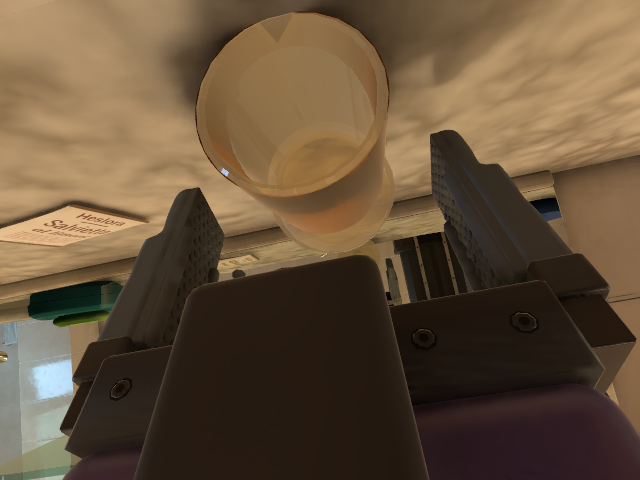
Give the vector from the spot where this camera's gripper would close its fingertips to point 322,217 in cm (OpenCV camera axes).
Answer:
(0.2, 1.3, -1.3)

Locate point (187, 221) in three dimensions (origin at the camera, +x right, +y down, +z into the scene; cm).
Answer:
(-4.9, -0.7, 13.6)

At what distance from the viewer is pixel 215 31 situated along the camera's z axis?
12.2cm

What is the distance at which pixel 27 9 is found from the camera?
0.335ft

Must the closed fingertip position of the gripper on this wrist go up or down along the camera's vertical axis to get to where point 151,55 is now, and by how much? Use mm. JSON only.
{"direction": "up", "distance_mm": 42}

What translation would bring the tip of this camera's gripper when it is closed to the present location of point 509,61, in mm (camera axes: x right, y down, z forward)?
(90, -62, 15)

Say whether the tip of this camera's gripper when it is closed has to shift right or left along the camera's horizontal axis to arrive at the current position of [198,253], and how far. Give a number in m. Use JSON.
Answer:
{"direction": "left", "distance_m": 0.045}

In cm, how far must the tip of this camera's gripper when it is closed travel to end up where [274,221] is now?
24.5

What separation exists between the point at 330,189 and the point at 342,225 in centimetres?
5.8

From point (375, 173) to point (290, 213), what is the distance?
1.37 inches

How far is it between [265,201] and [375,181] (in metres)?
0.047

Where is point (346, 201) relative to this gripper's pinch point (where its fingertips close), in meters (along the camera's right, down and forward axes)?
(0.011, 0.008, -0.023)

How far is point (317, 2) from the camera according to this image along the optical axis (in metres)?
0.118

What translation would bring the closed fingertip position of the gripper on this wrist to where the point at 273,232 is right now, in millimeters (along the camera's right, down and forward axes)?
(-52, 13, 262)

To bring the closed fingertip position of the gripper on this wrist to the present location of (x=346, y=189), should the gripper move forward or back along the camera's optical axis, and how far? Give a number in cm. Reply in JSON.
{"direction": "back", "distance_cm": 3.6}

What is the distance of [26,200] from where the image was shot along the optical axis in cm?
22.7

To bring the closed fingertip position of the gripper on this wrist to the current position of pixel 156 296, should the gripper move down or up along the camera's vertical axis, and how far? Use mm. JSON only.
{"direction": "down", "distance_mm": 39}

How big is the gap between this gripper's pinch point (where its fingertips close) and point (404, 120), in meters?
0.089

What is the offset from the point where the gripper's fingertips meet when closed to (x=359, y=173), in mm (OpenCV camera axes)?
(13, 1, -41)

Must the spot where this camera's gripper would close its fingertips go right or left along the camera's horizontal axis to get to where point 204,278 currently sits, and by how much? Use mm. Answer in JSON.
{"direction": "left", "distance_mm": 43}
